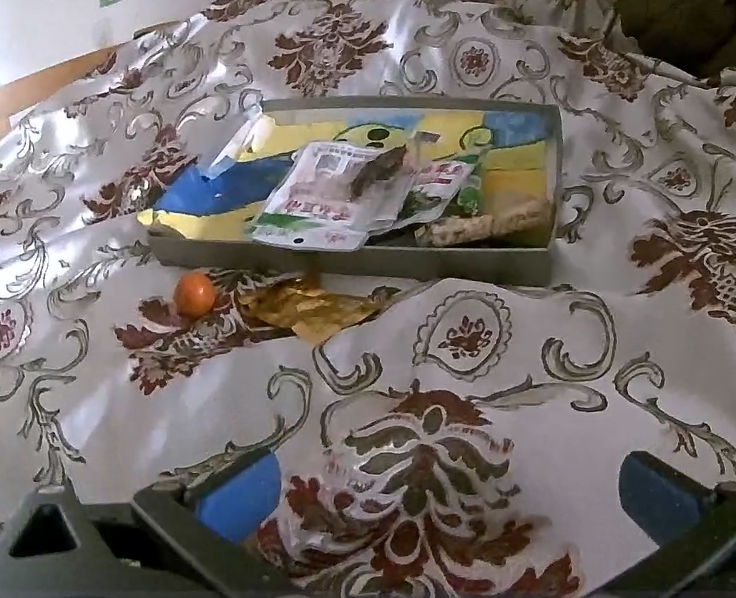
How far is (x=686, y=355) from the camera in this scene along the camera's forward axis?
24.4 cm

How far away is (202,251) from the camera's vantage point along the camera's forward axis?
442 millimetres

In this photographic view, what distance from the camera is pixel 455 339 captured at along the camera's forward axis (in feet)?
1.043

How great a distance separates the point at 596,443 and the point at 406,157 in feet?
1.068

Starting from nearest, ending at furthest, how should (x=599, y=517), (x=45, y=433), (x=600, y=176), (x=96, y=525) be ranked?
(x=96, y=525) → (x=599, y=517) → (x=45, y=433) → (x=600, y=176)

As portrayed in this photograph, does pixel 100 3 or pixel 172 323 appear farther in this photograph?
pixel 100 3

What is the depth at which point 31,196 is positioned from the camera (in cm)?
53.1

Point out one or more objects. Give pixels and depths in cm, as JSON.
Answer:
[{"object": "orange ball", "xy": [194, 292], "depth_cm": 39.3}, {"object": "tray", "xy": [365, 256], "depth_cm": 39.3}]

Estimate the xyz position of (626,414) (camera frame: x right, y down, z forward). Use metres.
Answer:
(0.118, 0.053, 0.219)

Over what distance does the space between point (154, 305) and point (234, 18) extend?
56.8 cm

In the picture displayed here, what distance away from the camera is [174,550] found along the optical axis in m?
0.067

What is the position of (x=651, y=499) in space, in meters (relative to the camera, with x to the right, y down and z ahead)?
(0.057, 0.041, 0.092)

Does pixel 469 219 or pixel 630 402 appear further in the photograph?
pixel 469 219

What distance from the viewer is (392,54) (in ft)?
2.028

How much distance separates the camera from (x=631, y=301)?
289mm

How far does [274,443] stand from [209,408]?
0.161ft

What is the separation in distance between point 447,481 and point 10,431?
272 mm

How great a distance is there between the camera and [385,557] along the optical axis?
0.668 ft
